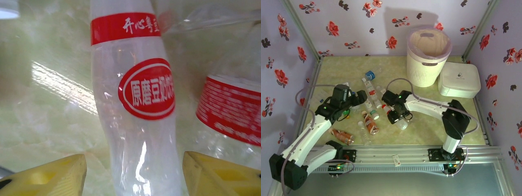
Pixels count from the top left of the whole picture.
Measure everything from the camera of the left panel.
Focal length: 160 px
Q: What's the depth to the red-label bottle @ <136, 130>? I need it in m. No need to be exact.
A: 0.09 m.
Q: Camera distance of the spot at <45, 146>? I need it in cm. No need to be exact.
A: 17 cm.
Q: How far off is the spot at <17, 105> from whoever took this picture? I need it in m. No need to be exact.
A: Depth: 0.15 m.
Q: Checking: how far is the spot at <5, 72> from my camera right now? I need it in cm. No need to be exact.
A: Close to 14 cm.
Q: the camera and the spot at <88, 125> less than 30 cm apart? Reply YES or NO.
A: YES.
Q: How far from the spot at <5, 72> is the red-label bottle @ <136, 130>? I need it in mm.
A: About 135 mm apart.
